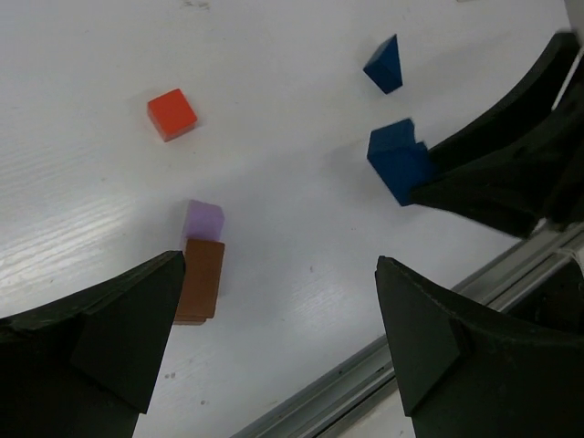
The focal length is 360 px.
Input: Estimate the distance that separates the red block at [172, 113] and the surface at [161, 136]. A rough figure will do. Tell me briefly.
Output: 3 cm
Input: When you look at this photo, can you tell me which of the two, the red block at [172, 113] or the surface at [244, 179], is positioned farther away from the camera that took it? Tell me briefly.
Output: The surface at [244, 179] is more distant.
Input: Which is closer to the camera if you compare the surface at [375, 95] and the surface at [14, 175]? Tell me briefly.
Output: That's the surface at [14, 175].
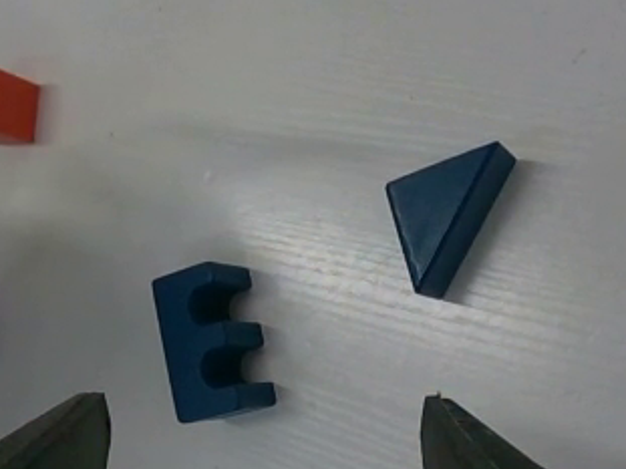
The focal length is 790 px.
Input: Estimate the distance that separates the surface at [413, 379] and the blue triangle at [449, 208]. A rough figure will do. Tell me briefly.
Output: 7 cm
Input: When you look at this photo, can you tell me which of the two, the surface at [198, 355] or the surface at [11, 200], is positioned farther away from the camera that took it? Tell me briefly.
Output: The surface at [11, 200] is more distant.
